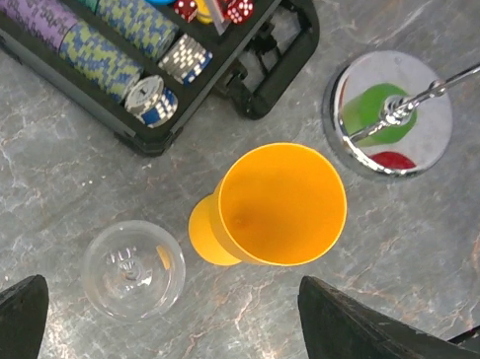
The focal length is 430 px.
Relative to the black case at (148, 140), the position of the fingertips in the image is lower.
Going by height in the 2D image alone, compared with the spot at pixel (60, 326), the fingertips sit higher.
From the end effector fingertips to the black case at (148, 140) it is 0.253 metres.
